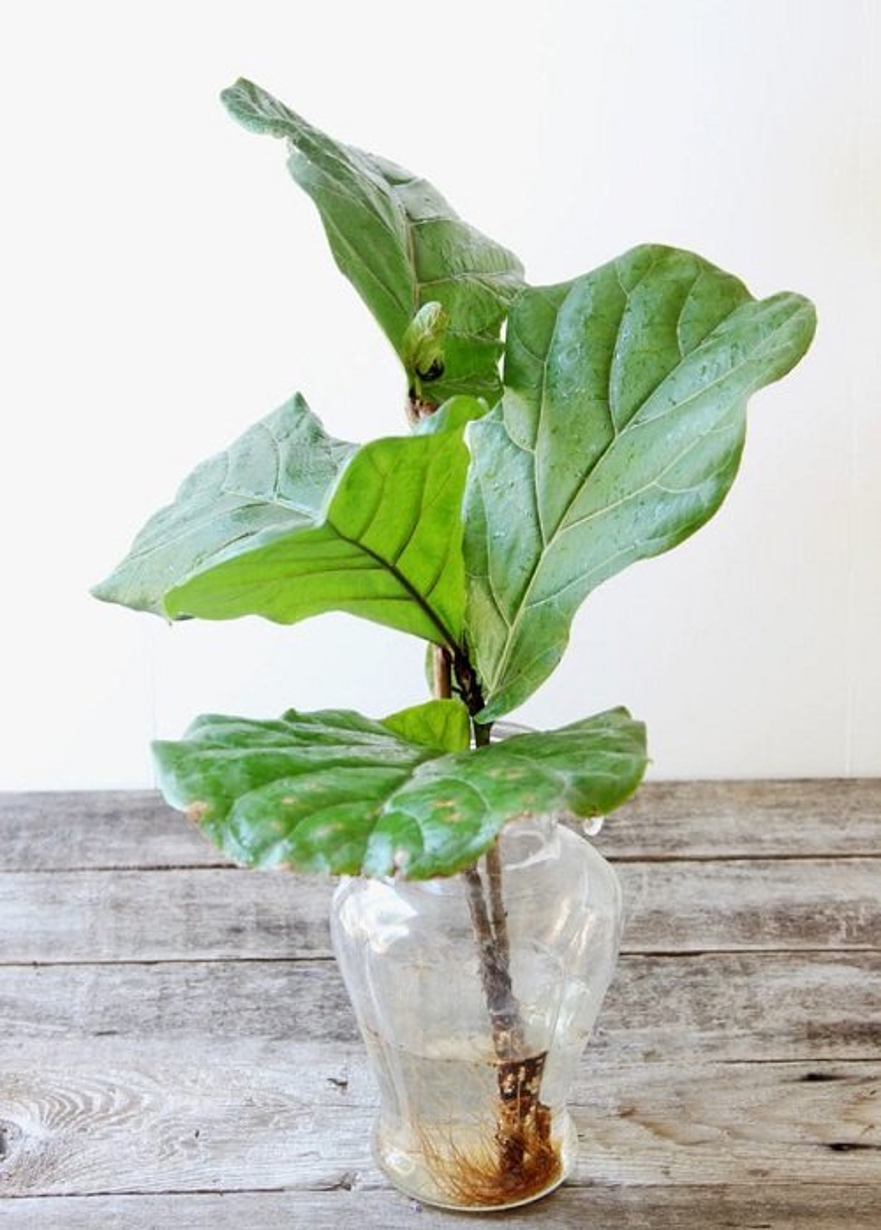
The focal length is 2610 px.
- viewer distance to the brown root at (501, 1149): 1.37 metres
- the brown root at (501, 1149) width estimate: 0.07 metres
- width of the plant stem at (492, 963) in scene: 0.01 metres
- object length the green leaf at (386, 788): 0.20 metres
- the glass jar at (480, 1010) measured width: 0.13 metres
